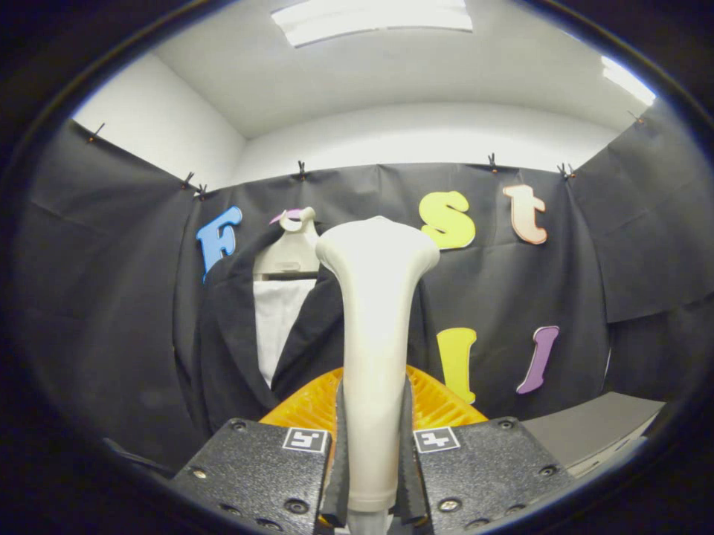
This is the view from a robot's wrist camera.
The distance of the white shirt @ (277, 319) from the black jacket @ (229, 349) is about 10 centimeters.
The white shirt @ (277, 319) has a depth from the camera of 34 centimeters.
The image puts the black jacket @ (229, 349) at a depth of 31 centimeters.
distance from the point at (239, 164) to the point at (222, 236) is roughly 121 centimeters
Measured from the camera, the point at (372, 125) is 136 centimeters away.
